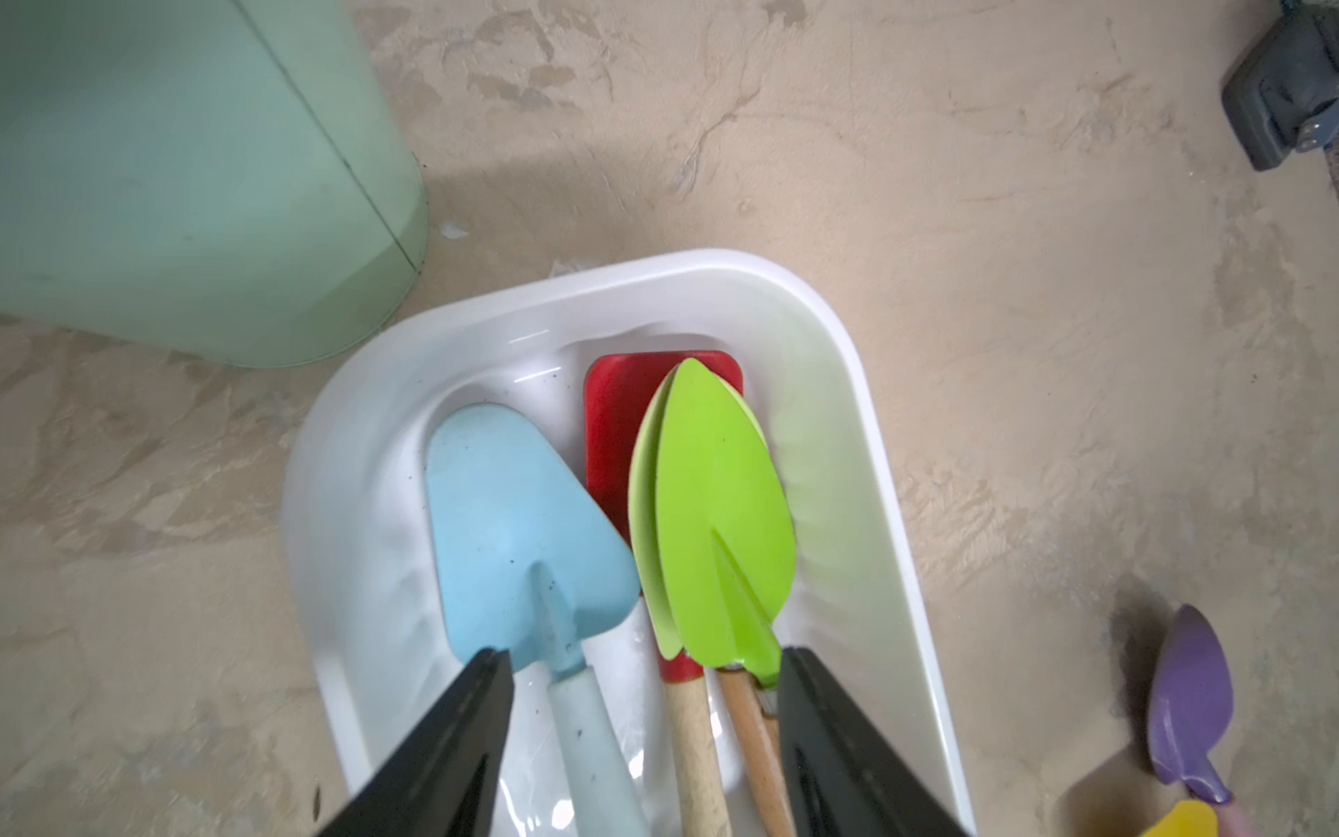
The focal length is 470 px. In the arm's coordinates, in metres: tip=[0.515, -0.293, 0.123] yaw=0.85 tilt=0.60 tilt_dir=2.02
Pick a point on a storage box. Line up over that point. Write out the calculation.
Storage box: at (818, 377)
Going straight down, the gripper lands at: (590, 569)
Offset right in the picture ≈ 0.073 m
Offset up in the picture ≈ 0.064 m
Picture right, in the arm's axes = (cos(yaw), sin(yaw)) = (cos(0.85), sin(0.85)) = (0.660, 0.751)
Picture up, in the arm's axes = (-sin(yaw), cos(yaw)) = (-0.751, 0.660)
Move = offset right × picture right + offset up × picture up = 0.073 × (0.660, 0.751) + 0.064 × (-0.751, 0.660) = (0.000, 0.097) m
Target = tip + move = (0.515, -0.293) + (0.000, 0.097) = (0.515, -0.196) m
Length of the move = √(0.000² + 0.097²) = 0.097 m
Lined up before moving (within 0.02 m)? 0.097 ≥ 0.02, so no
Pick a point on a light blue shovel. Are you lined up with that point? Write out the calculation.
Light blue shovel: at (515, 522)
Going straight down, the gripper lands at: (590, 569)
Offset right in the picture ≈ -0.027 m
Offset up in the picture ≈ 0.017 m
Picture right, in the arm's axes = (cos(yaw), sin(yaw)) = (cos(0.85), sin(0.85)) = (0.660, 0.751)
Picture up, in the arm's axes = (-sin(yaw), cos(yaw)) = (-0.751, 0.660)
Move = offset right × picture right + offset up × picture up = -0.027 × (0.660, 0.751) + 0.017 × (-0.751, 0.660) = (-0.031, -0.009) m
Target = tip + move = (0.515, -0.293) + (-0.031, -0.009) = (0.484, -0.302) m
Length of the move = √((-0.031)² + (-0.009)²) = 0.032 m
Lined up (within 0.02 m)? 0.032 ≥ 0.02, so no
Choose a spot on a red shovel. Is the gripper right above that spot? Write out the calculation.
Red shovel: at (616, 413)
Going straight down, the gripper lands at: (590, 569)
Offset right in the picture ≈ 0.008 m
Offset up in the picture ≈ 0.054 m
Picture right, in the arm's axes = (cos(yaw), sin(yaw)) = (cos(0.85), sin(0.85)) = (0.660, 0.751)
Picture up, in the arm's axes = (-sin(yaw), cos(yaw)) = (-0.751, 0.660)
Move = offset right × picture right + offset up × picture up = 0.008 × (0.660, 0.751) + 0.054 × (-0.751, 0.660) = (-0.035, 0.042) m
Target = tip + move = (0.515, -0.293) + (-0.035, 0.042) = (0.480, -0.251) m
Length of the move = √((-0.035)² + 0.042²) = 0.055 m
Lined up (within 0.02 m)? 0.055 ≥ 0.02, so no
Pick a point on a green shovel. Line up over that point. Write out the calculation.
Green shovel: at (717, 522)
Going straight down, the gripper lands at: (590, 569)
Offset right in the picture ≈ 0.043 m
Offset up in the picture ≈ 0.016 m
Picture right, in the arm's axes = (cos(yaw), sin(yaw)) = (cos(0.85), sin(0.85)) = (0.660, 0.751)
Picture up, in the arm's axes = (-sin(yaw), cos(yaw)) = (-0.751, 0.660)
Move = offset right × picture right + offset up × picture up = 0.043 × (0.660, 0.751) + 0.016 × (-0.751, 0.660) = (0.016, 0.043) m
Target = tip + move = (0.515, -0.293) + (0.016, 0.043) = (0.531, -0.250) m
Length of the move = √(0.016² + 0.043²) = 0.046 m
Lined up before moving (within 0.02 m)? 0.046 ≥ 0.02, so no
